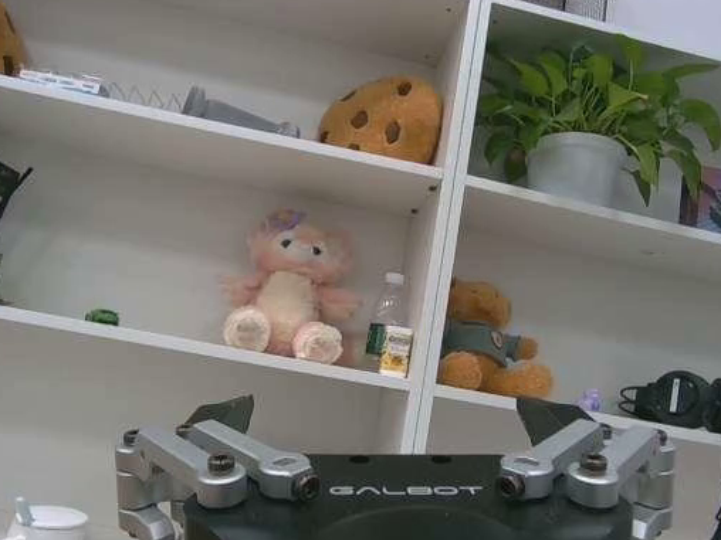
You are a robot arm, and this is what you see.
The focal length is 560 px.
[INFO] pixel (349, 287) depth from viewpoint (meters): 1.098
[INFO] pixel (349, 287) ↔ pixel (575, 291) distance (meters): 0.478
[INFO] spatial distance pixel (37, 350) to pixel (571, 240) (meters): 1.030
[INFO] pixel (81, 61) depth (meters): 1.103
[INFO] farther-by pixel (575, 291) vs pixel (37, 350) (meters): 0.163
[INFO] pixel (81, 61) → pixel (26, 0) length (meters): 0.167
